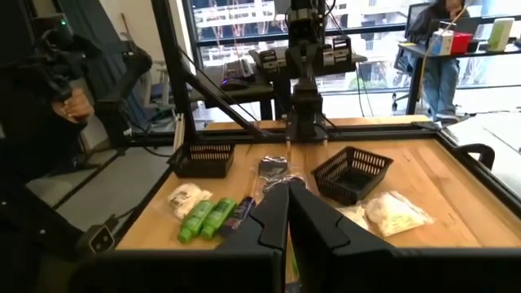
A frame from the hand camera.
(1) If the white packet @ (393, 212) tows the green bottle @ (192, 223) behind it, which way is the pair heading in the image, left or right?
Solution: right
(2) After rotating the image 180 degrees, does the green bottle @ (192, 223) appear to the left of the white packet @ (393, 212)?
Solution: no
